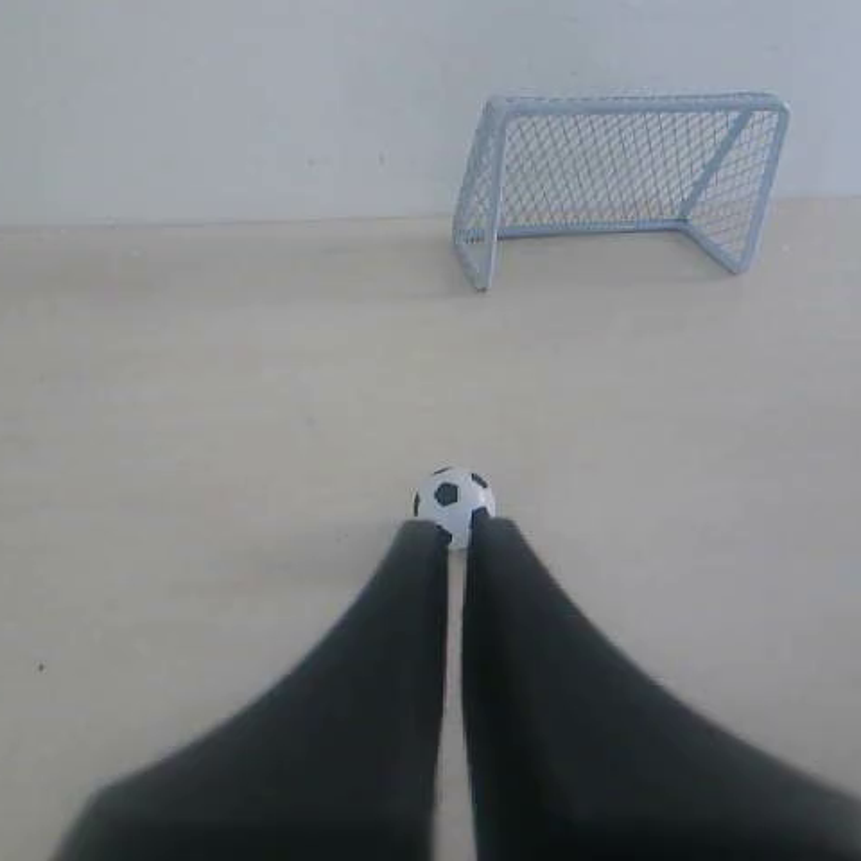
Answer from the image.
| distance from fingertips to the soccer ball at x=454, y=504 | 246mm |
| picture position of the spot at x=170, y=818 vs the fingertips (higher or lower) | lower |
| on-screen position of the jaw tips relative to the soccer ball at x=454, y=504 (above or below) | below |
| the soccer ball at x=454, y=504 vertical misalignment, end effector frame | down 101mm |
